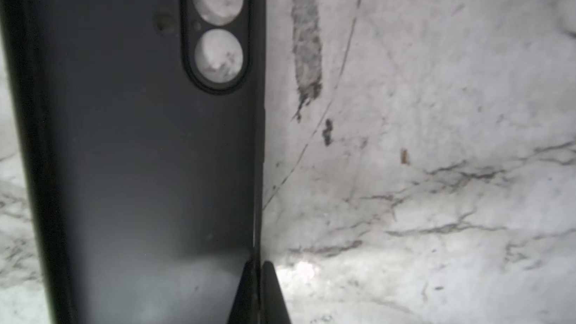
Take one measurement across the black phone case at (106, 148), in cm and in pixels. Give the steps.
Actual span ≈ 9.3 cm
Edges: (21, 148), (263, 148)
Apparent span = 263 - 21 = 242 px
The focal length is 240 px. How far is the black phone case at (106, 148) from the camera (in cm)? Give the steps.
Depth = focal length · actual span / apparent span = 240 · 9.3 / 242 = 9.2 cm
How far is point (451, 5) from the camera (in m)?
0.078
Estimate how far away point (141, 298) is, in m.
0.106
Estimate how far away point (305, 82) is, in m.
0.084
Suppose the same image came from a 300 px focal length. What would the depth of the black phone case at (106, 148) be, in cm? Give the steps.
Depth = focal length · actual span / apparent span = 300 · 9.3 / 242 = 11.5 cm
